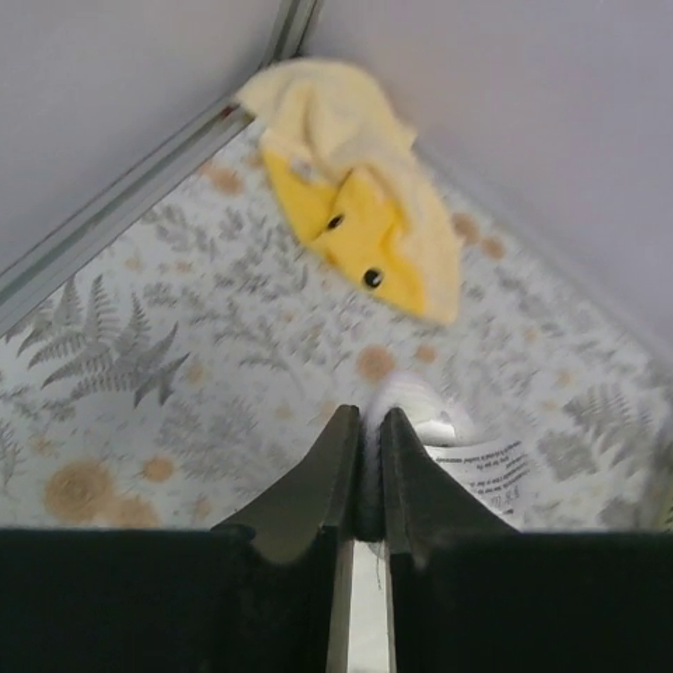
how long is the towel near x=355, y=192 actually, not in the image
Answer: 11.5 in
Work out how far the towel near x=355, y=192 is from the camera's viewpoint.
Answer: 23.1 in
